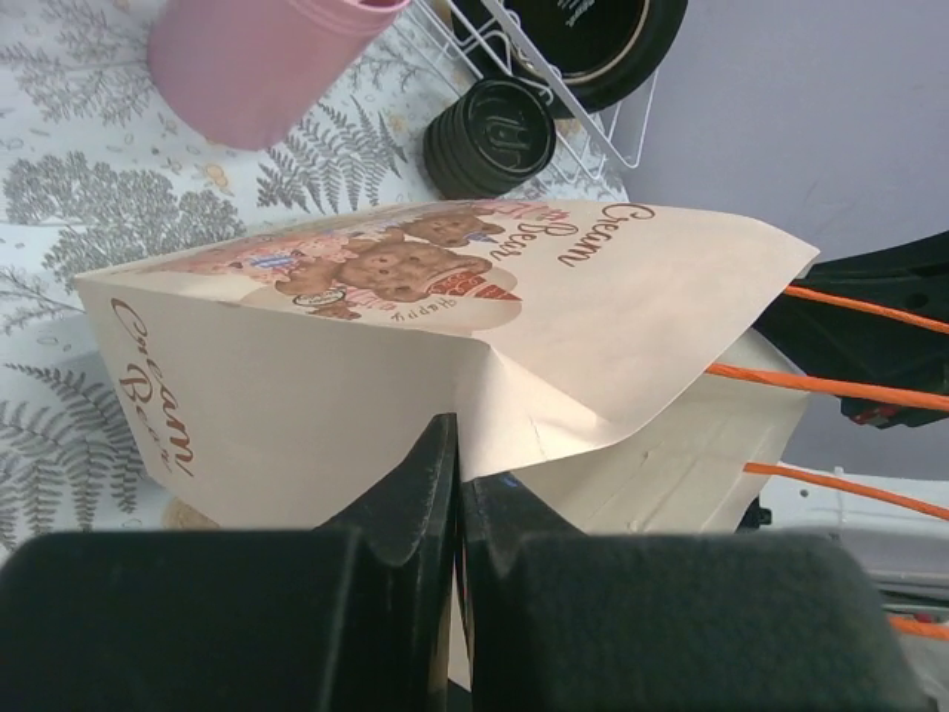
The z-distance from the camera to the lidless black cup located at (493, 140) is 491 millimeters.
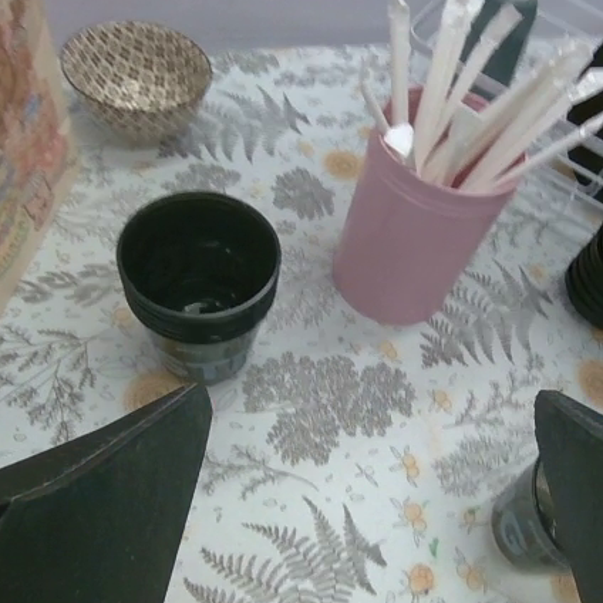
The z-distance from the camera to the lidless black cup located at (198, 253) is 361 millimeters.
